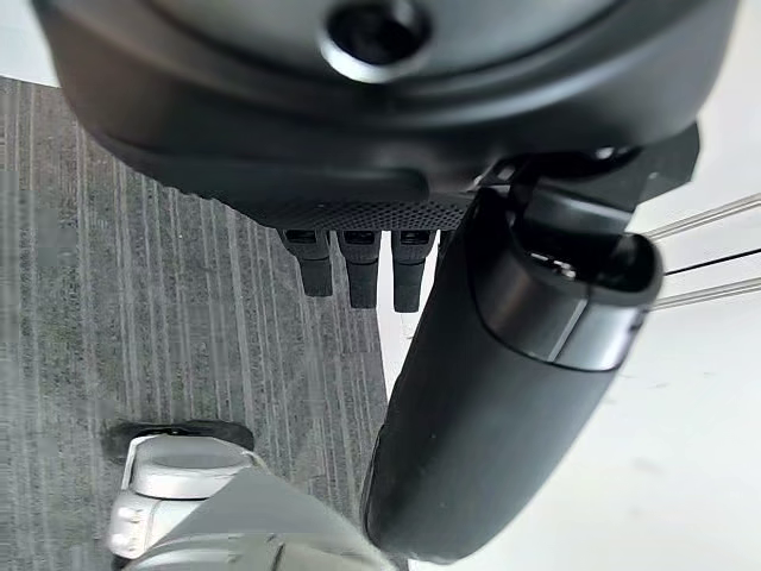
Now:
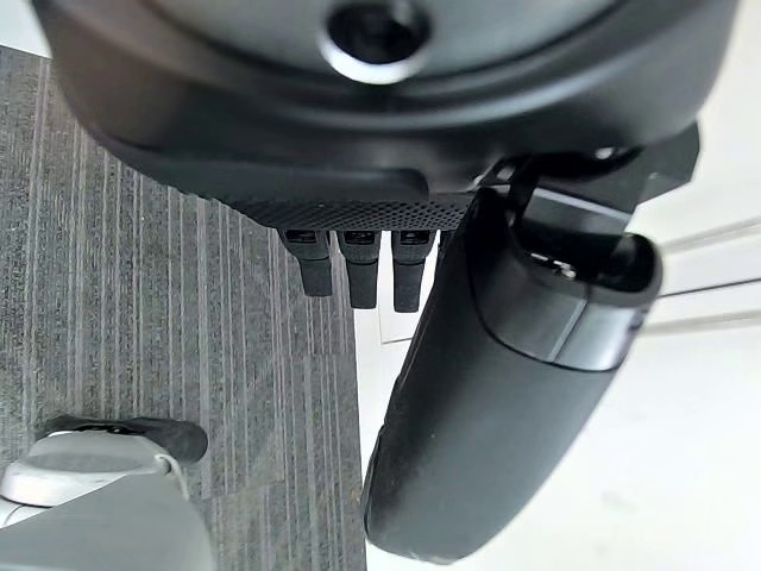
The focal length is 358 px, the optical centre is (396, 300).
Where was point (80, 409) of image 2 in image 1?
[139, 416]
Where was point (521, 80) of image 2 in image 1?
on the gripper
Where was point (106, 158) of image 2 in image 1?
[143, 183]
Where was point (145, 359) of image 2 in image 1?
[193, 367]
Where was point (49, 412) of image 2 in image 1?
[111, 419]
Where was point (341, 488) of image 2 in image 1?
hidden
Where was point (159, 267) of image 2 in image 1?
[199, 280]
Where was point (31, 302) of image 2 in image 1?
[88, 320]
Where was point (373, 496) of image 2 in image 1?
on the gripper
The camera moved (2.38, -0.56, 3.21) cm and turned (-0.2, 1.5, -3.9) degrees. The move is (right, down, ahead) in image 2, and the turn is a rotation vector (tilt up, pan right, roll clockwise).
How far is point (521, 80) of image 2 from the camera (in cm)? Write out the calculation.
Same point in image 1: it moves with the camera, so can't triangulate
Estimated depth: about 4.6 cm
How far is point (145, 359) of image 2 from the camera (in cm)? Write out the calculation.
Same point in image 1: (193, 367)
Lens distortion: small
Without the rotation = (193, 367) rotated by (0.2, -1.5, 3.9) degrees = (176, 352)
Parallax in x = 176 - 145 = 31 px
Pixels from centre = 176 - 396 = -220 px
Depth = (focal length * move right - pixels from centre * move ahead) / parallax = (358 * 2.38 - (-220) * 3.21) / 31 = (852.04 - (-706.2)) / 31 = 1558.24 / 31 = 50.3 cm
